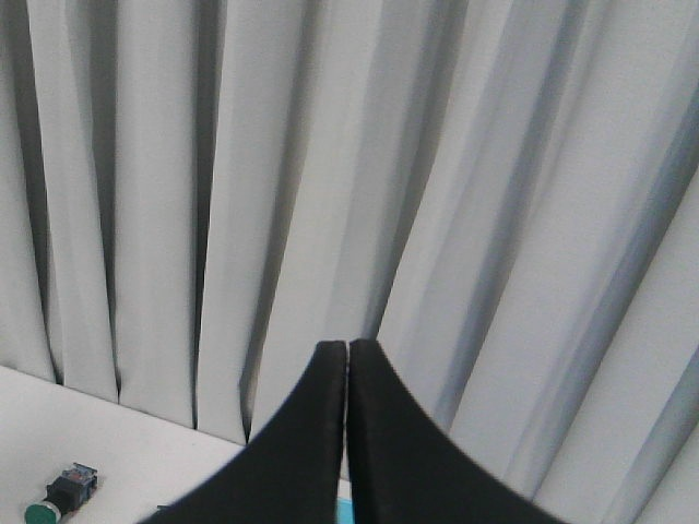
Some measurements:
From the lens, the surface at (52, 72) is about 55 cm away.
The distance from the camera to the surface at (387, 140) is 53 cm.
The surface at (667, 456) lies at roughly 61 cm from the camera.
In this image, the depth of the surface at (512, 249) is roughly 57 cm.
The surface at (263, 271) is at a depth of 62 cm.
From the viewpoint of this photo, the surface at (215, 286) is 62 cm away.
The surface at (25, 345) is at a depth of 77 cm.
